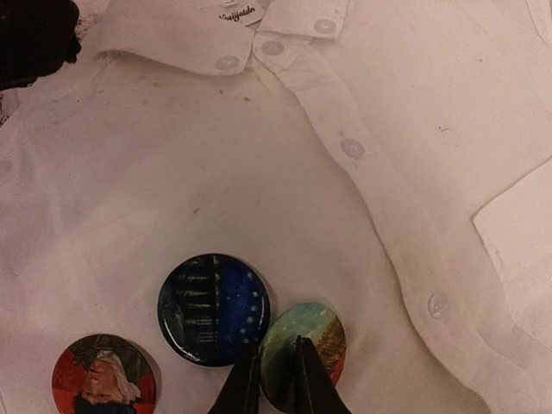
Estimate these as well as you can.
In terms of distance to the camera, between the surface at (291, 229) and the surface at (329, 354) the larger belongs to the surface at (291, 229).
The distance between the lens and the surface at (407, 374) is 11 cm.
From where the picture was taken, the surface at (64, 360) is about 9 cm away.
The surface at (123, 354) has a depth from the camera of 10 cm.
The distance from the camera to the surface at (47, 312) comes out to 10 cm.
